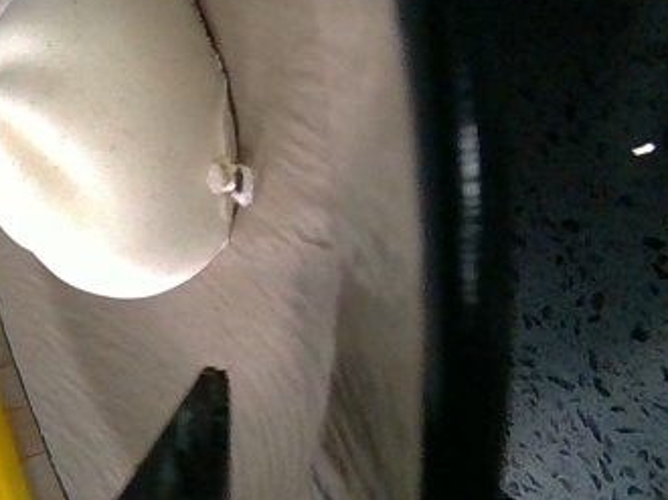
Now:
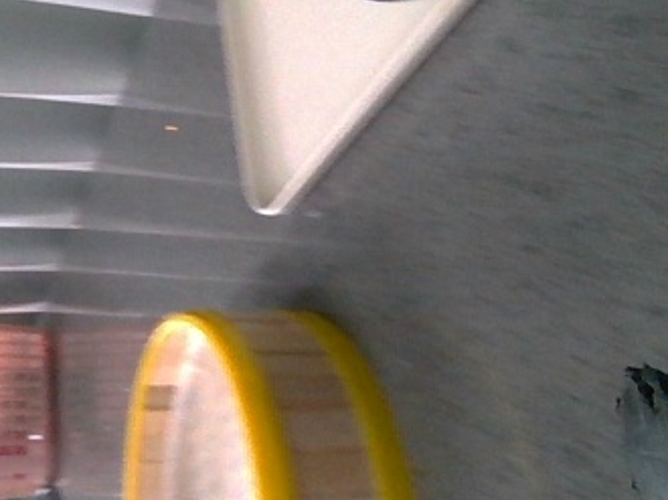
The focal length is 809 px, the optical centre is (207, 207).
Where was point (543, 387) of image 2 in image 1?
hidden
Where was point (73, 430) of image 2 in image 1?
out of view
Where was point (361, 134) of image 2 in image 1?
hidden
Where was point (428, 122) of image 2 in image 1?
hidden
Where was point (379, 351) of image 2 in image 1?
hidden
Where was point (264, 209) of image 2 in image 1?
out of view
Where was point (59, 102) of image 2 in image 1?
out of view
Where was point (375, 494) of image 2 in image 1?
hidden
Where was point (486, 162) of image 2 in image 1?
hidden
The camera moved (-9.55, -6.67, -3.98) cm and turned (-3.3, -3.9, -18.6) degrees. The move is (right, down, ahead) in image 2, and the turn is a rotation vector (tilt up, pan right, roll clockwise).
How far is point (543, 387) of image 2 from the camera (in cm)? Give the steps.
Same point in image 1: hidden, so can't triangulate
Estimated depth ≈ 25.7 cm
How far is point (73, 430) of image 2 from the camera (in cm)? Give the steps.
Same point in image 1: out of view, so can't triangulate
Estimated depth ≈ 105.1 cm
